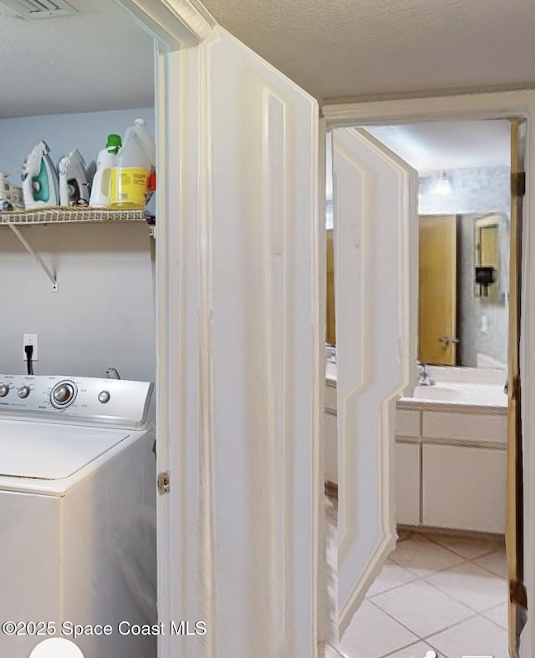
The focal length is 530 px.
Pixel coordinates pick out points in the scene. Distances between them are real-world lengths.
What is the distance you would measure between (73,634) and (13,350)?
124cm

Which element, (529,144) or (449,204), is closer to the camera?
(529,144)

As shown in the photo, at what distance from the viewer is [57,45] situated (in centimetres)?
151

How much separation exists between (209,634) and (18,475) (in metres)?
0.63

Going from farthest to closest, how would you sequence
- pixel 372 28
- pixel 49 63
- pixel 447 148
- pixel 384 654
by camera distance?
pixel 447 148
pixel 384 654
pixel 49 63
pixel 372 28

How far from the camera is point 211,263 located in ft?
4.24

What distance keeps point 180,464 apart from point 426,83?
1346 mm

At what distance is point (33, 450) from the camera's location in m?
1.57

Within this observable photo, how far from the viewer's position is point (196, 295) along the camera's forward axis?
50.1 inches

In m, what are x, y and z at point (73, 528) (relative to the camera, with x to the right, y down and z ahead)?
(-0.49, 0.51, 1.35)

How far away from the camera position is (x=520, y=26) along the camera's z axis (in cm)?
127

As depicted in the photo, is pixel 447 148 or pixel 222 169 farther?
pixel 447 148

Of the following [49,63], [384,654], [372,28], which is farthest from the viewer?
[384,654]

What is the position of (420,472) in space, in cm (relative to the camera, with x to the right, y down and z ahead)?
(86, 80, 296)

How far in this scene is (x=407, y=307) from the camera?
10.2ft

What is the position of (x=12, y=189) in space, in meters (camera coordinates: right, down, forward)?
(-0.97, -0.53, 2.02)

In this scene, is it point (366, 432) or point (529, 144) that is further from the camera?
point (366, 432)

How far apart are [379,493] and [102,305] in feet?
5.99

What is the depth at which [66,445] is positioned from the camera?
162cm

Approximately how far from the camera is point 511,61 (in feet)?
4.83

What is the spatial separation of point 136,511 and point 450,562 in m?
1.92

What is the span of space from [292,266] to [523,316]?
853 millimetres

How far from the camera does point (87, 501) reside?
141cm
